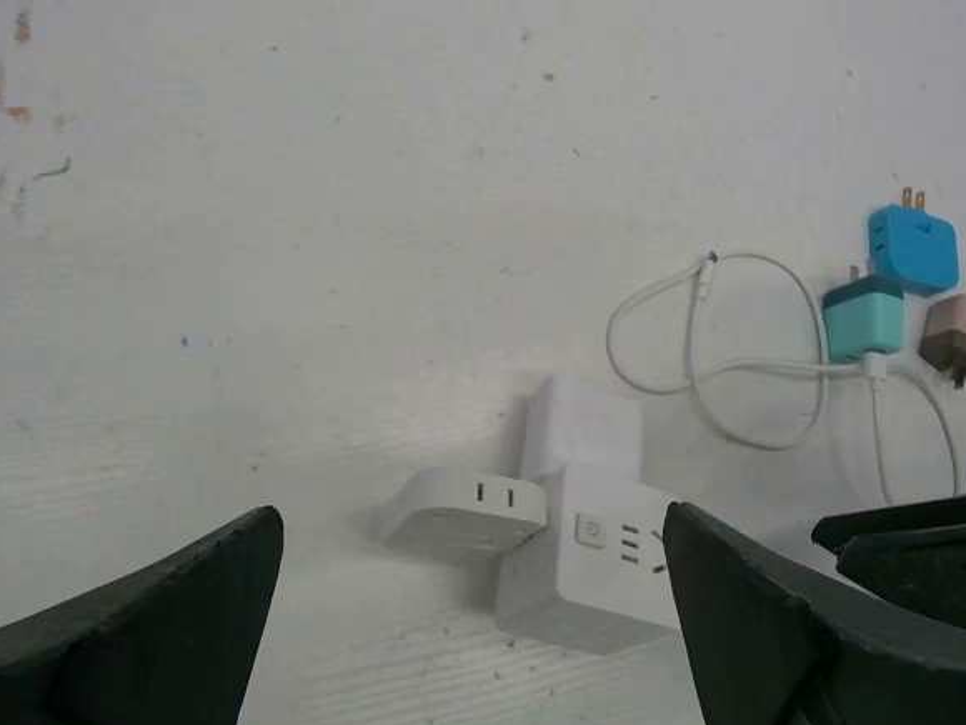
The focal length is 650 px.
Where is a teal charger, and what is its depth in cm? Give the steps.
Position in the image: (863, 309)
Opposite edges: (859, 279), (869, 350)
Apparent size = sqrt((869 - 859)**2 + (350 - 279)**2) = 72 px
True size ~ 4.5 cm
Depth = focal length * true size / apparent size = 650 * 4.5 / 72 = 40.6 cm
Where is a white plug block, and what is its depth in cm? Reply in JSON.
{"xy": [587, 587], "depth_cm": 24.1}
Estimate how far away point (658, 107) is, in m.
0.397
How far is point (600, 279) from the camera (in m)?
0.362
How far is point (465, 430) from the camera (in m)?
0.321
